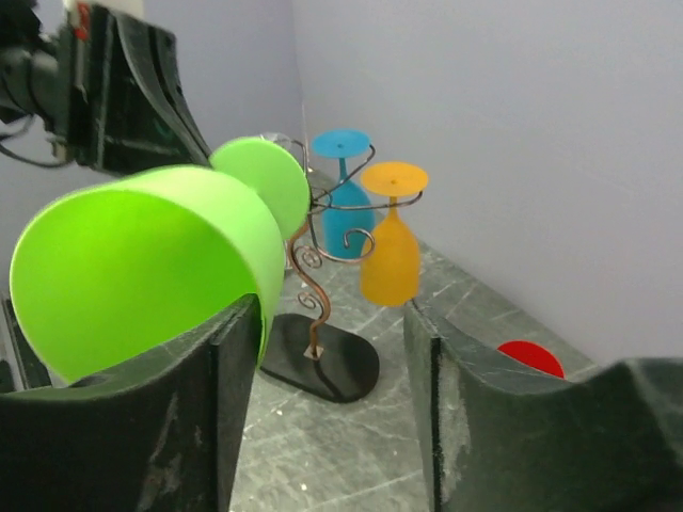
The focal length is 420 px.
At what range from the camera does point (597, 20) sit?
48.0cm

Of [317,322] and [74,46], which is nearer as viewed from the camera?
[74,46]

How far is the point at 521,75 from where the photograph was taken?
577 millimetres

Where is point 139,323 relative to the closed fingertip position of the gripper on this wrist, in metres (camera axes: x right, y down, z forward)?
(-0.080, 0.011, 0.015)

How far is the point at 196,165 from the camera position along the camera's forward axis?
27.1 centimetres

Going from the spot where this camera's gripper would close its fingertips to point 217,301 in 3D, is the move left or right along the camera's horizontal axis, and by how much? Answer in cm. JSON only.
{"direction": "left", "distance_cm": 5.4}

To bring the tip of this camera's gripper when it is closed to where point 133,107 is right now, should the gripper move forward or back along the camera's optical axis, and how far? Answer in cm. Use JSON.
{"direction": "forward", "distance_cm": 11.4}

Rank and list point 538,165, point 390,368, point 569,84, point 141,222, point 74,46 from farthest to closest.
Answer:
point 390,368 → point 538,165 → point 569,84 → point 74,46 → point 141,222

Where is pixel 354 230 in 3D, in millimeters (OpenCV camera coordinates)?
(7, -29, 560)

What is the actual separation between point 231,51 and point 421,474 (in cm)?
83.4

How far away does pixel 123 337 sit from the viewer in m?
0.158

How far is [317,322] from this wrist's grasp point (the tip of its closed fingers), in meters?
0.474

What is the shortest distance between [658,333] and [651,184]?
22.2cm

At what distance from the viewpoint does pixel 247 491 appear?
545 millimetres

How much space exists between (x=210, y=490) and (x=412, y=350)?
7.1 centimetres

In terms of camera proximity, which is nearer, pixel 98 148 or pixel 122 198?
pixel 122 198

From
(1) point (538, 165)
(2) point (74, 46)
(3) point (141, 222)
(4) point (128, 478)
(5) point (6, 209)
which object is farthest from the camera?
(5) point (6, 209)

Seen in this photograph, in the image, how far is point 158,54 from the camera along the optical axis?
0.892ft

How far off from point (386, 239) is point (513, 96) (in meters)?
0.297

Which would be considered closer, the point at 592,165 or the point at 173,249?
the point at 173,249

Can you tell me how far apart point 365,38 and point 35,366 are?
2.645ft

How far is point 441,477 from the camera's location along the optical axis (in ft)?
0.319

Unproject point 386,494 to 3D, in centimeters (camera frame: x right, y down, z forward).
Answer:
(4.9, 31.5, 54.3)

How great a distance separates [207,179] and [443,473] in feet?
0.425

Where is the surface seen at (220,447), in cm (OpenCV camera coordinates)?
(-3.0, 4.5, 9.6)

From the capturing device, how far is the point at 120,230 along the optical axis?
6.23 inches

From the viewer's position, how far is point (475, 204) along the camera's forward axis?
29.48 inches
